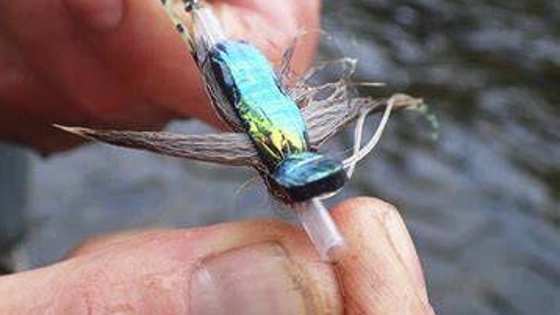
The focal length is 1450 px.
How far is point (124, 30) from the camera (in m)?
0.278
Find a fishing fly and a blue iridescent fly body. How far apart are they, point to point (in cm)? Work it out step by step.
Fishing fly: pixel (263, 118), depth ~ 20.1 cm
Blue iridescent fly body: pixel (274, 123), depth ~ 20.0 cm
Offset across the image ~ 0.2 cm
Depth offset = 20.1 - 20.0 = 0.1 cm
Distance = sqrt(offset across the image**2 + depth offset**2) = sqrt(0.2**2 + 0.1**2) = 0.2 cm
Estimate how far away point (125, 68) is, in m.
0.289
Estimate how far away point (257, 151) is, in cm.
19.7
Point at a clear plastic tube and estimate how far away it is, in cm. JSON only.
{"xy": [305, 209], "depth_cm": 18.9}
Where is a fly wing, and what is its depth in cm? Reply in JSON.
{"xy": [179, 144], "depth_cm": 19.3}
